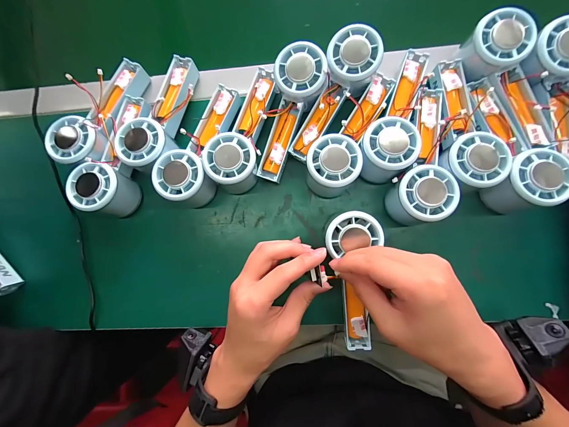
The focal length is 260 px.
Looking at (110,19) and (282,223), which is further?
(110,19)

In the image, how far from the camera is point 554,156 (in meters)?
0.261

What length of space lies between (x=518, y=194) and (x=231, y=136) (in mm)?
297

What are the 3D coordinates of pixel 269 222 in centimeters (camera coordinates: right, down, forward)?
(-2.0, 1.1, 33.4)

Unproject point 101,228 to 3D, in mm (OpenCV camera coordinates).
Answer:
(-245, 21, 350)

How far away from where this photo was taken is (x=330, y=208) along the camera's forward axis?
13.03 inches

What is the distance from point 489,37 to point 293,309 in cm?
33.8

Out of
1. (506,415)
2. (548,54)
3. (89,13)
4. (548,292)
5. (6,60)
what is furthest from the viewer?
(89,13)

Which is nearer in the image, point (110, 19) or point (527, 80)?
point (527, 80)

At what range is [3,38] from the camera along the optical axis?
0.559 meters

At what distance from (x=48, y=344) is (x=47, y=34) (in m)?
0.719

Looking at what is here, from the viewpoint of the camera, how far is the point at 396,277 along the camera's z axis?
0.636 feet

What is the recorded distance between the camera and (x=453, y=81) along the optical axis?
296mm

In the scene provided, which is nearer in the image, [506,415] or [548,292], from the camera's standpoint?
[506,415]

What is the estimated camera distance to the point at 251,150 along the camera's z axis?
0.286 metres

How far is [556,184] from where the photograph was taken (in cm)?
25.5

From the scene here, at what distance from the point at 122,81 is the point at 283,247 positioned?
11.68 inches

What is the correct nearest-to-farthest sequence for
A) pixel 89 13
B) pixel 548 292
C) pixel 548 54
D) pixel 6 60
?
pixel 548 54 < pixel 548 292 < pixel 6 60 < pixel 89 13

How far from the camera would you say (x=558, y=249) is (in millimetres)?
306

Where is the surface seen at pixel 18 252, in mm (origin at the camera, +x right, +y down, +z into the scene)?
(-378, 55, 371)

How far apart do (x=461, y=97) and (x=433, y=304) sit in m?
0.246

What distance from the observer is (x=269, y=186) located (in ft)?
1.109

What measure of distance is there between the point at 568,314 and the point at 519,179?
0.573 feet
